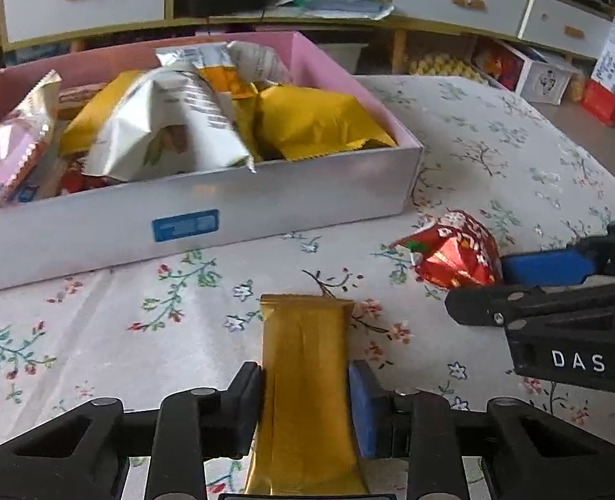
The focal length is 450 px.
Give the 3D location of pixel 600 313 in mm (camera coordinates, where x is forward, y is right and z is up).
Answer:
(119, 92, -19)

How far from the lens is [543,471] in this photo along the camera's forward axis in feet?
0.202

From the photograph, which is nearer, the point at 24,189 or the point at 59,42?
the point at 24,189

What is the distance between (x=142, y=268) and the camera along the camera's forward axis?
0.680 ft

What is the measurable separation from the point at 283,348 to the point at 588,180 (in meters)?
0.332

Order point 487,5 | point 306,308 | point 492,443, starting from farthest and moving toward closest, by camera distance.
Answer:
point 487,5 → point 306,308 → point 492,443

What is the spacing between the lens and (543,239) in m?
0.267

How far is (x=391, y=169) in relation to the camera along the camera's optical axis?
8.96 inches

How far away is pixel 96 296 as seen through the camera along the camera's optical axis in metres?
0.192

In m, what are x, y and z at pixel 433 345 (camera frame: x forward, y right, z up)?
(0.195, 0.057, -0.042)

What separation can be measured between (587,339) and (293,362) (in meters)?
0.096

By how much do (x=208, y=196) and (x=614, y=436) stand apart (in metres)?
0.222

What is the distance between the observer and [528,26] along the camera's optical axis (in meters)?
1.151

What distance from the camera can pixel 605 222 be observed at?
29.8cm

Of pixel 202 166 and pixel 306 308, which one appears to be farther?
pixel 202 166

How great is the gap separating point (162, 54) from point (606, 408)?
328 millimetres

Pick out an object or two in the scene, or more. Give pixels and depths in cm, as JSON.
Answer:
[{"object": "red packet", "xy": [453, 250], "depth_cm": 20.1}, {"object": "long gold snack bar", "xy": [305, 377], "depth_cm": 14.9}]

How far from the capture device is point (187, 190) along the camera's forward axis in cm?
18.9
